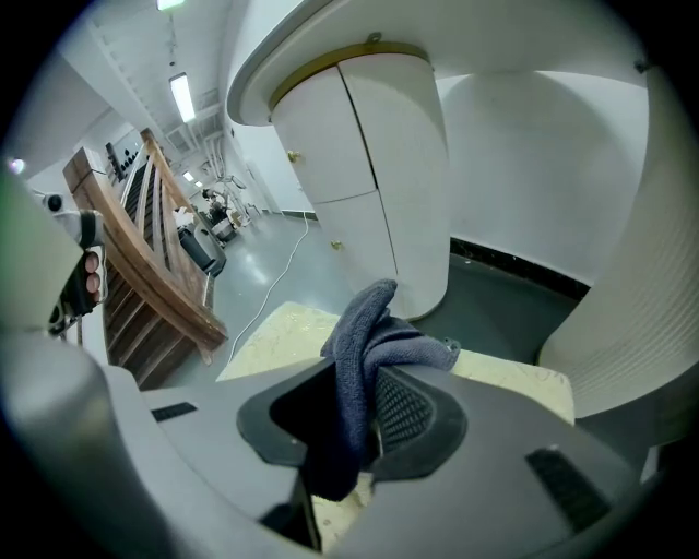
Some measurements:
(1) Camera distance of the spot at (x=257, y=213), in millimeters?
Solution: 3441 mm
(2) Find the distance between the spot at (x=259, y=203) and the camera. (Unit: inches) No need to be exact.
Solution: 123 in
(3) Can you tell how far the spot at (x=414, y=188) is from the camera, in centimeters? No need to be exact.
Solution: 28 cm
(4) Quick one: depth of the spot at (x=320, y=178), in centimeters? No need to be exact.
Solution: 29 cm
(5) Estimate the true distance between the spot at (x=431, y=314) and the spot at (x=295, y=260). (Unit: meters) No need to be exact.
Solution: 1.06 m
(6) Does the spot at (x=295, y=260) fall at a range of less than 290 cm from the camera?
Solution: yes
